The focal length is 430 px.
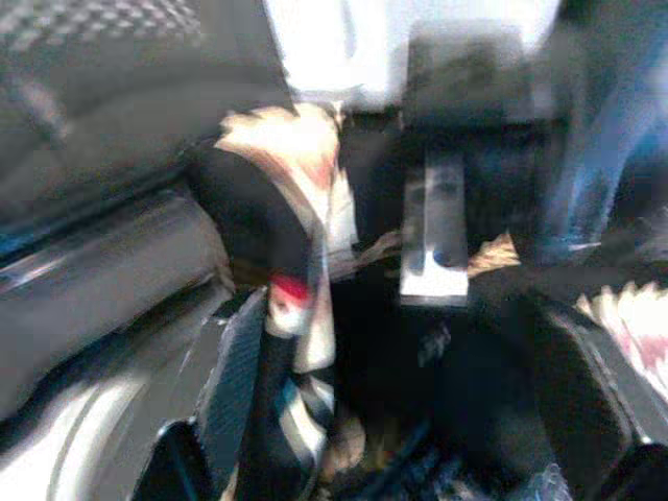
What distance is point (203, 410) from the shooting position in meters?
0.068

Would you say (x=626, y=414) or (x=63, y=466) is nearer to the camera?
(x=626, y=414)

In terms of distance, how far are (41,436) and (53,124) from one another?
251 millimetres

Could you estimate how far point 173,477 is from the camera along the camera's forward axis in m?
0.065

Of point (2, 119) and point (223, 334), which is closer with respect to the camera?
point (223, 334)

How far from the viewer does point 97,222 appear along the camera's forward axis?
1.159 feet

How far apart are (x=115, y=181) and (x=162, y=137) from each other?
0.189ft

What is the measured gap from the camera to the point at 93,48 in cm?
32.6

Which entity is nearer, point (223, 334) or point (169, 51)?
point (223, 334)

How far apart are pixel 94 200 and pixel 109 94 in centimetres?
8.8

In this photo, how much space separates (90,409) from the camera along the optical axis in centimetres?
37.2

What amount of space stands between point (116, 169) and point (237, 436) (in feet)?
1.115

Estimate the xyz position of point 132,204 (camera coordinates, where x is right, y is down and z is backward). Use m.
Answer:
(-0.180, -0.039, -0.372)

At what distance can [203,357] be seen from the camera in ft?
0.251

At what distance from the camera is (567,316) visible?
0.291 feet

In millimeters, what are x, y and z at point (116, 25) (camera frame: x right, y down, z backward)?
(-174, -177, -333)

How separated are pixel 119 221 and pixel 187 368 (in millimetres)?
333

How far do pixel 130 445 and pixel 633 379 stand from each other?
8.2cm

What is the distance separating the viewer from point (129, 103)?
1.168 feet

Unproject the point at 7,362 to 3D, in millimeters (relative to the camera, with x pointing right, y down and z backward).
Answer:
(-246, 86, -315)

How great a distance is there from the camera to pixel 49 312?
32.7 cm
